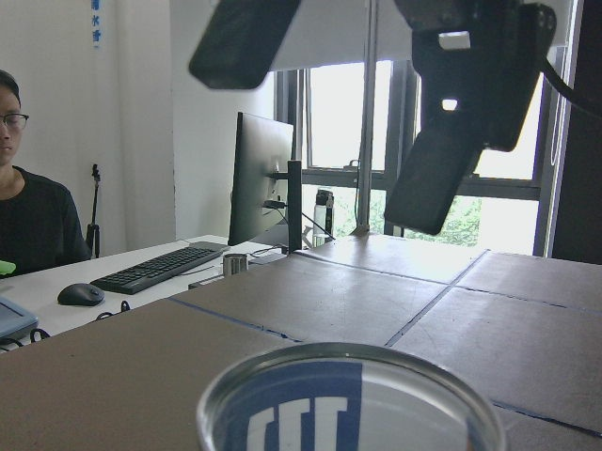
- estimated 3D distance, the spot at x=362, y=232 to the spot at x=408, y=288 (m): 0.553
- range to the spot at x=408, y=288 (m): 0.877
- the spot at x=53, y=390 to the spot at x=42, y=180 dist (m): 1.059
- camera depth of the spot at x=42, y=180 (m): 1.350
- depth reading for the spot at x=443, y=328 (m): 0.684
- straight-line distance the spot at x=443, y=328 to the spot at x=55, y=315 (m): 0.808
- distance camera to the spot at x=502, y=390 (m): 0.511
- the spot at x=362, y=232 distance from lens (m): 1.419
